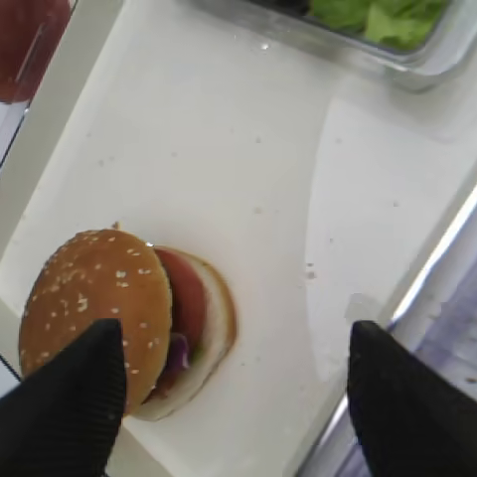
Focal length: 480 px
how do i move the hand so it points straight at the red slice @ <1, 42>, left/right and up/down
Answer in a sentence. Move 0.137 m left and 0.068 m up to align with the red slice @ <1, 42>.
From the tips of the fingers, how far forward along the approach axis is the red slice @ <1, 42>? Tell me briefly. 0.209 m along the approach axis.
